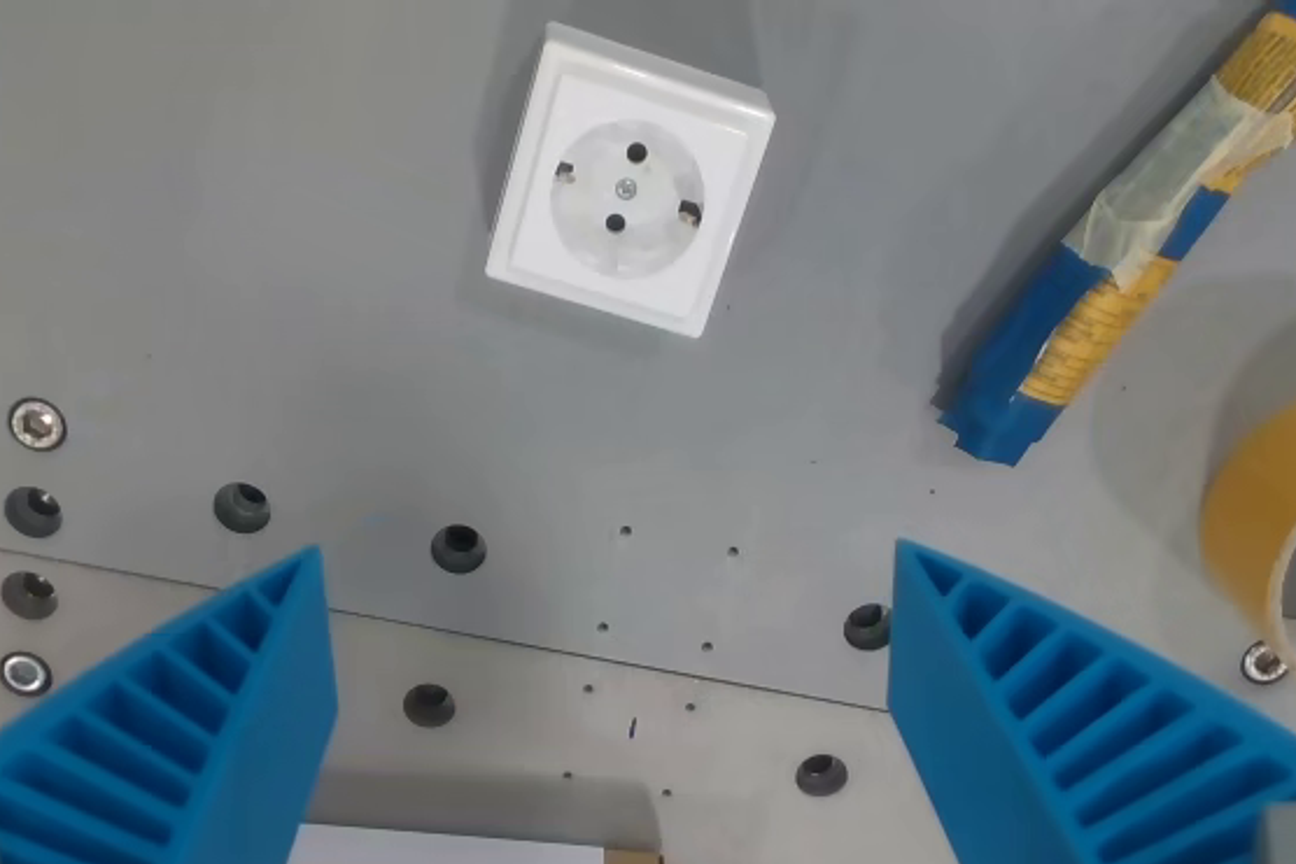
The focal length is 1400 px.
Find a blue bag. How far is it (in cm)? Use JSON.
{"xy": [1122, 257], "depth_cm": 38.5}
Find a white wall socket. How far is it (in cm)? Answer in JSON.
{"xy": [630, 180], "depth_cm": 38.0}
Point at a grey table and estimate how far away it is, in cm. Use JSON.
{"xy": [273, 280], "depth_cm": 42.5}
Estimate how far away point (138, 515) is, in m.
0.459
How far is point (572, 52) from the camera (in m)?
0.354
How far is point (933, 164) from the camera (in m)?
0.411
